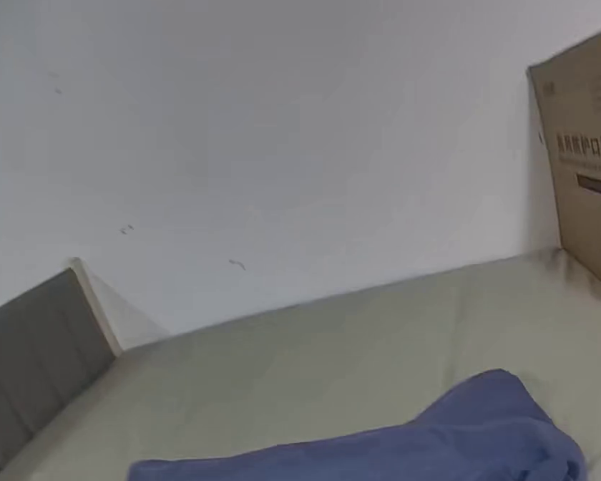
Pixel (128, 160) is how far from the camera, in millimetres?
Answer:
About 1221 mm
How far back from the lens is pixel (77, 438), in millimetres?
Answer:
About 790 mm
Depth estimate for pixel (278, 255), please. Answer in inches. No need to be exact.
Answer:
About 47 in
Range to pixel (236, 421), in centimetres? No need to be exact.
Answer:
About 65 cm
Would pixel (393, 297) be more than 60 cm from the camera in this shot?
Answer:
Yes
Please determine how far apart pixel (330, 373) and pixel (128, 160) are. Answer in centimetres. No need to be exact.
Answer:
About 93 cm
